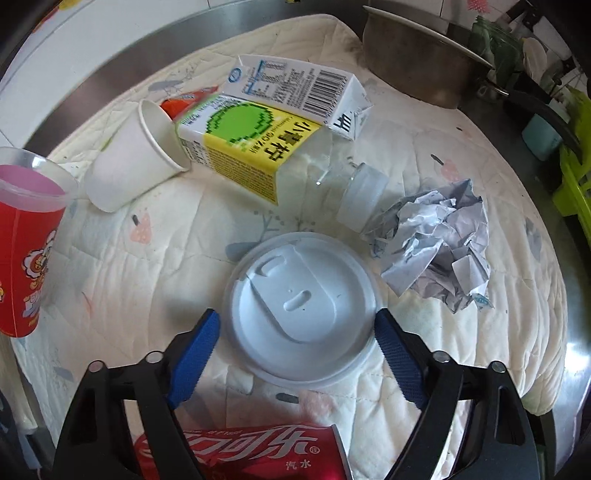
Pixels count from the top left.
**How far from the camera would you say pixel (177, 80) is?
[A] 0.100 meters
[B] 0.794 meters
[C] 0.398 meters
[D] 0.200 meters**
D

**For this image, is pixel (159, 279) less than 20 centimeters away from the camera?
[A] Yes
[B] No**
A

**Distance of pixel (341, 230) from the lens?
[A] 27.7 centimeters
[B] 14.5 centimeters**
B

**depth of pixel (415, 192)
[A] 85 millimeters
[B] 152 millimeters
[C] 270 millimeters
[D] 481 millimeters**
B

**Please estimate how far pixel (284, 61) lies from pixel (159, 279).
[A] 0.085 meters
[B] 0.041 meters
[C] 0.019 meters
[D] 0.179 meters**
D

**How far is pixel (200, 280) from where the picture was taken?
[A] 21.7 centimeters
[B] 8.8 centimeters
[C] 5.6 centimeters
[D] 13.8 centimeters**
D

